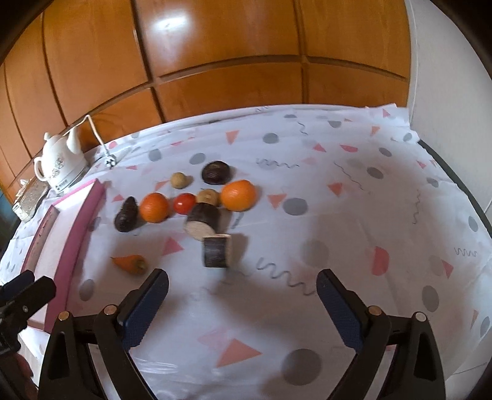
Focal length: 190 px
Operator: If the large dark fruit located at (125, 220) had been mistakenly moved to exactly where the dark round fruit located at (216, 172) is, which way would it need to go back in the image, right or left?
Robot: Left
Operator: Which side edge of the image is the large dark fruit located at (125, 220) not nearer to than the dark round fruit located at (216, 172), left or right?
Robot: Right
